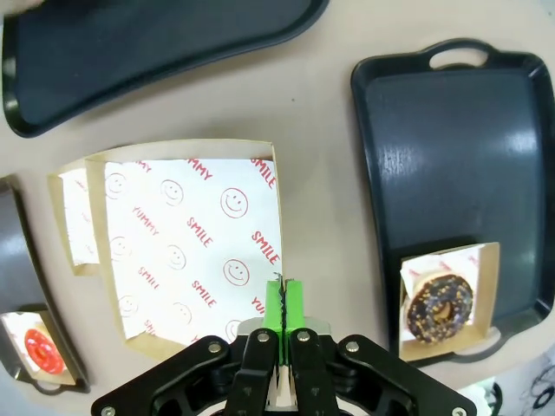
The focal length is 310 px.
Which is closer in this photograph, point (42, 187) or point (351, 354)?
point (351, 354)

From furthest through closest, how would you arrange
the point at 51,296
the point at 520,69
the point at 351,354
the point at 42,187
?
the point at 51,296, the point at 42,187, the point at 520,69, the point at 351,354

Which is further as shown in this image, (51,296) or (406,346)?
(51,296)

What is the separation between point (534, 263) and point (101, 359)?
689mm

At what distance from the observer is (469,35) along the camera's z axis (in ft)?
0.96

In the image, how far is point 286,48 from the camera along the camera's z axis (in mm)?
316

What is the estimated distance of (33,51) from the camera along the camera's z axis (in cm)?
31.8

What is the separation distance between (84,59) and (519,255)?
64.4 cm

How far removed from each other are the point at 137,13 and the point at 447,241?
1.558ft

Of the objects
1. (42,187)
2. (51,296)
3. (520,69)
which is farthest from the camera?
(51,296)

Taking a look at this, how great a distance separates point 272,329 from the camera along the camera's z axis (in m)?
0.11

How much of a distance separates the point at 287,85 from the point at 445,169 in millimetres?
204

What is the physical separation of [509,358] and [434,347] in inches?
8.02

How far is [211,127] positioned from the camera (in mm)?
338

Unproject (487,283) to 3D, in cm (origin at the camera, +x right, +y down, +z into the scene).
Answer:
(26.3, 8.7, 32.7)

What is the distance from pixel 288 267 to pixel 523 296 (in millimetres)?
360

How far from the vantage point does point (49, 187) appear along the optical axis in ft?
1.14

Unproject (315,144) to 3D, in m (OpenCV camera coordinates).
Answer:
(0.040, -0.077, 0.336)

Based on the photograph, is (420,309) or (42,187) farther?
(42,187)

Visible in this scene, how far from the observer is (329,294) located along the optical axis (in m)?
0.37

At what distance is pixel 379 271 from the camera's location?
36.3cm

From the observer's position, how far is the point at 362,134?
12.16 inches

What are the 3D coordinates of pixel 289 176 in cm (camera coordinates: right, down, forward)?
(1.2, -4.2, 34.5)
